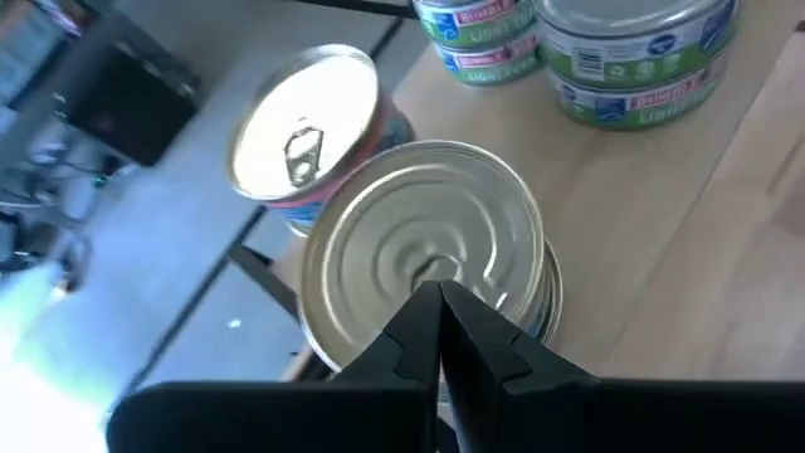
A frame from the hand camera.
Question: Tell me whether the silver lid at 306,125 is left or right of the end effector. Reply in plain English.
Answer: With the gripper as reference, the silver lid at 306,125 sits to the left.

Question: Tell me whether the tin at 619,44 is left or right of the end effector. Reply in plain English.
Answer: With the gripper as reference, the tin at 619,44 sits to the right.

Question: Vertically, in the tool's frame, how far is it from the tool tip's line to the tin at 619,44? No need to be exact. Reply in plain English.
Answer: Looking through the wrist camera, the vertical separation between the gripper's forward line and the tin at 619,44 is 3 inches up.

Question: How far is the tin at 619,44 in front of your fingers, counting only the gripper's forward direction? No need to be exact. Reply in plain English.
Answer: Along the gripper's pointing direction, the tin at 619,44 lies ahead of the fingertips by 3 inches.

Question: I need the approach-axis distance from the fingertips to the silver lid at 306,125. No need to be exact. Reply in plain English.
Answer: Depth-wise, along the approach, the silver lid at 306,125 lies in front of the fingers by 4 inches.

